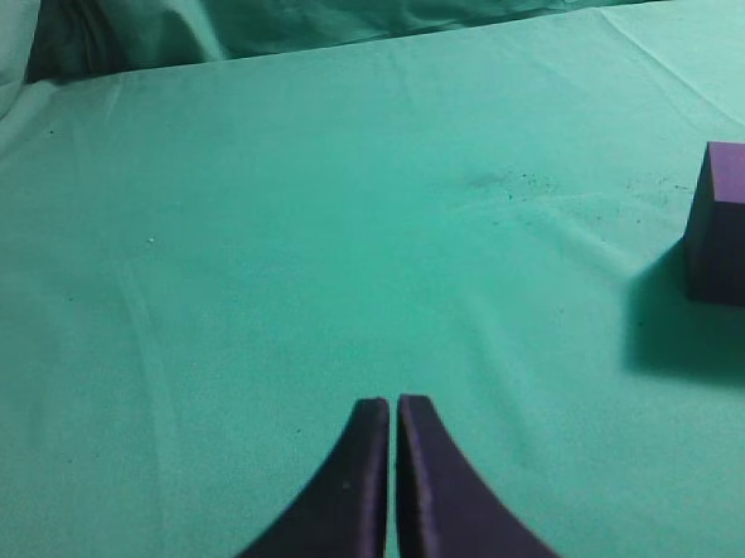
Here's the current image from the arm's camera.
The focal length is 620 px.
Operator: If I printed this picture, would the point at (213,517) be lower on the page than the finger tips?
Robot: Yes.
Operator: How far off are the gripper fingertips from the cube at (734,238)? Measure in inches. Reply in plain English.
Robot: The straight-line distance between the gripper tips and the cube at (734,238) is 9.7in.
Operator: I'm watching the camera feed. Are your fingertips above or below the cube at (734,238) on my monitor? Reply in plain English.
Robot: The fingertips appear below the cube at (734,238) in the photo.
